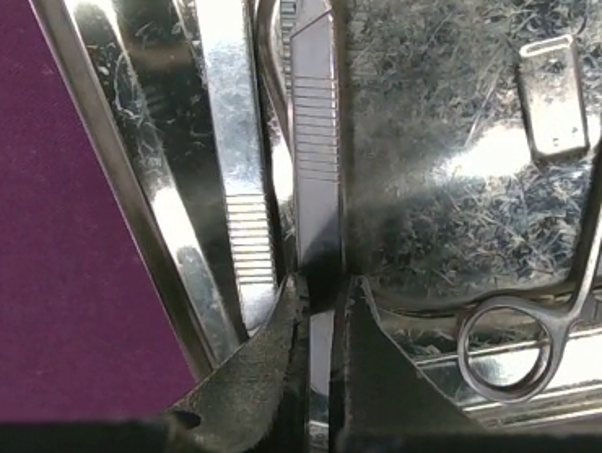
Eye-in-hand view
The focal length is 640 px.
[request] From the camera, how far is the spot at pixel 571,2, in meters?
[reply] Maybe 0.12 meters.
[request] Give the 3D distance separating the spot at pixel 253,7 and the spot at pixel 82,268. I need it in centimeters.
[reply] It's about 8 centimeters.
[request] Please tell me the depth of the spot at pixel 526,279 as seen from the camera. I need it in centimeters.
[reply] About 14 centimeters.
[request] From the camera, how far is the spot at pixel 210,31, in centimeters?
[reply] Estimated at 13 centimeters.
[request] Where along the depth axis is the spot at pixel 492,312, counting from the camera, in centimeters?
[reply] The spot at pixel 492,312 sits about 15 centimeters away.
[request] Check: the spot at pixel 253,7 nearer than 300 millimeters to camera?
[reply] yes
